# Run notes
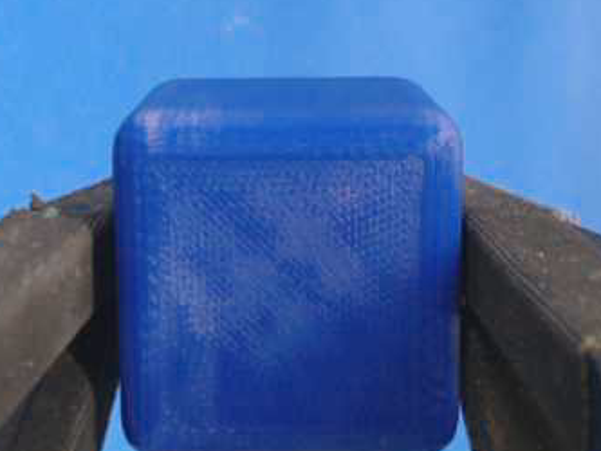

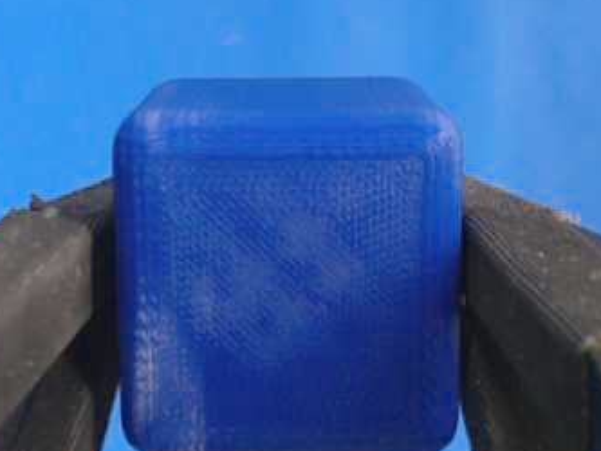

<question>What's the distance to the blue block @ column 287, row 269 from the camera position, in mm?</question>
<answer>129</answer>
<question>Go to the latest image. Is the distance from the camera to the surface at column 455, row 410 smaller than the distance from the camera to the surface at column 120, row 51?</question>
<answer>Yes</answer>
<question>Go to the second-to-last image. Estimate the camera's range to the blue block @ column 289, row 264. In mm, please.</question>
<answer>124</answer>
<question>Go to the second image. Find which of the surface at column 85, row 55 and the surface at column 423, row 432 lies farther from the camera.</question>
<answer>surface at column 85, row 55</answer>
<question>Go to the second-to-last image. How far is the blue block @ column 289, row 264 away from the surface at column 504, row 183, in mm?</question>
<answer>184</answer>
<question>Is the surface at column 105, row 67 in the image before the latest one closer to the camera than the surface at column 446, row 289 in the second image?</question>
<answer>No</answer>
